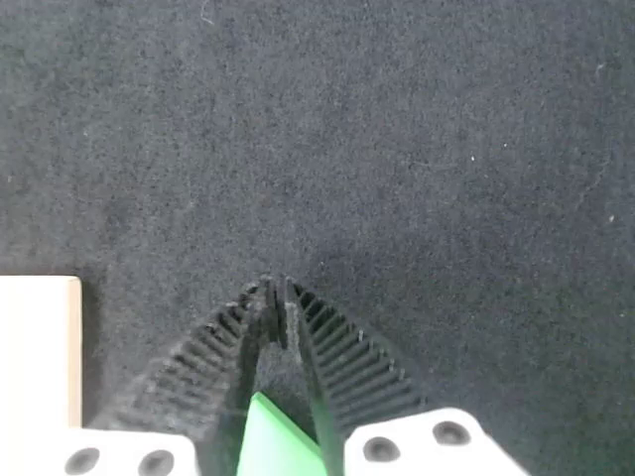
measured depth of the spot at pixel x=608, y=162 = 14.5 cm.
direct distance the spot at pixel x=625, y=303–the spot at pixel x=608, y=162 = 4.6 cm.
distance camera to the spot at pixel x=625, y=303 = 14.6 cm.
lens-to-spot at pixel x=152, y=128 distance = 14.2 cm.
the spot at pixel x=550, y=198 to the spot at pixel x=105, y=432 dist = 13.8 cm.
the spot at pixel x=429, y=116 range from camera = 14.3 cm.
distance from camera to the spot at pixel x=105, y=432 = 7.6 cm.
